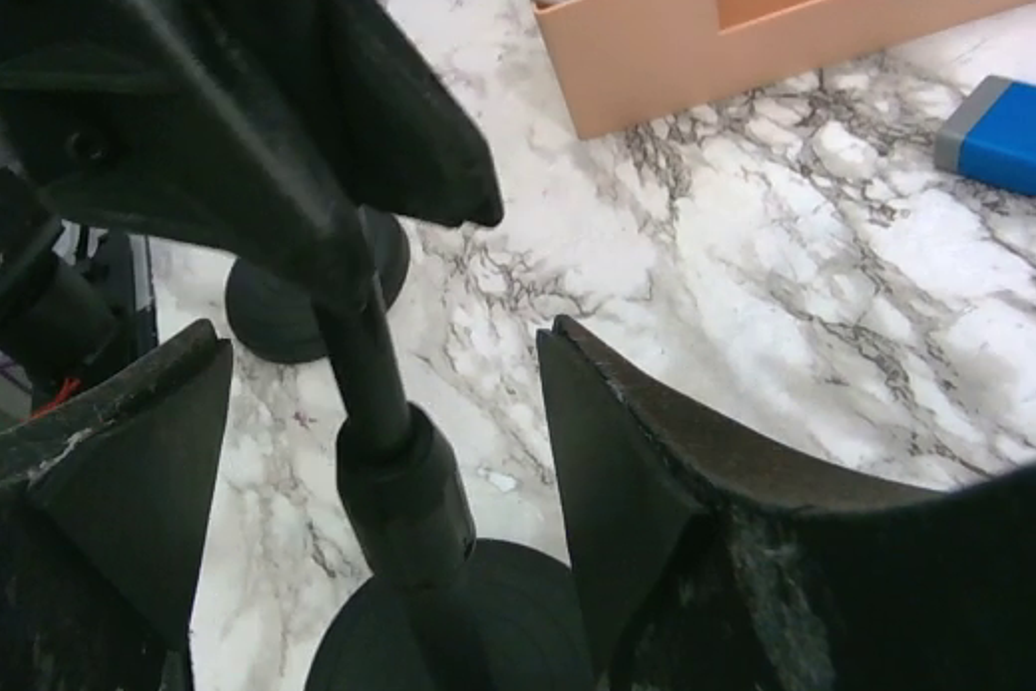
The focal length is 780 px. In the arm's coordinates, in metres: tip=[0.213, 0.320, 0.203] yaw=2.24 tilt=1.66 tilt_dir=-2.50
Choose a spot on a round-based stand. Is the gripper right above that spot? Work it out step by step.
Round-based stand: at (369, 664)
Where the gripper would land: (381, 335)
Error right in the picture ≈ -0.062 m
Error up in the picture ≈ -0.015 m
Picture right, in the arm's axes = (cos(yaw), sin(yaw)) = (cos(2.24), sin(2.24)) = (-0.620, 0.784)
Picture up, in the arm's axes = (-sin(yaw), cos(yaw)) = (-0.784, -0.620)
Move = error right × picture right + error up × picture up = -0.062 × (-0.620, 0.784) + (-0.015) × (-0.784, -0.620) = (0.050, -0.039) m
New position = tip + move = (0.213, 0.320) + (0.050, -0.039) = (0.263, 0.281) m
Distance to move = √(0.050² + (-0.039)²) = 0.063 m
Lined up (within 0.02 m)? 0.063 ≥ 0.02, so no
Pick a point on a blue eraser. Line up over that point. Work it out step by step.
Blue eraser: at (993, 136)
Where the gripper would land: (381, 335)
Error right in the picture ≈ 0.198 m
Error up in the picture ≈ 0.158 m
Picture right, in the arm's axes = (cos(yaw), sin(yaw)) = (cos(2.24), sin(2.24)) = (-0.620, 0.784)
Picture up, in the arm's axes = (-sin(yaw), cos(yaw)) = (-0.784, -0.620)
Move = error right × picture right + error up × picture up = 0.198 × (-0.620, 0.784) + 0.158 × (-0.784, -0.620) = (-0.247, 0.057) m
New position = tip + move = (0.213, 0.320) + (-0.247, 0.057) = (-0.034, 0.377) m
Distance to move = √((-0.247)² + 0.057²) = 0.253 m
Lined up before the move (within 0.02 m)? 0.253 ≥ 0.02, so no
